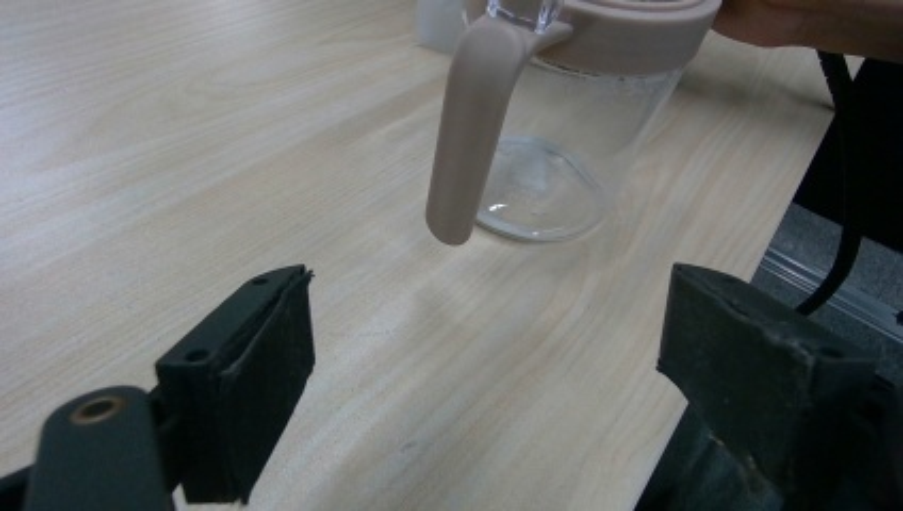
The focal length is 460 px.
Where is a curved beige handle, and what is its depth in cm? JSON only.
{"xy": [497, 47], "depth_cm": 11.4}
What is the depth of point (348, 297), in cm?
16.5
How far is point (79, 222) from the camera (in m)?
0.170
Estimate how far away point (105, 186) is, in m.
0.183
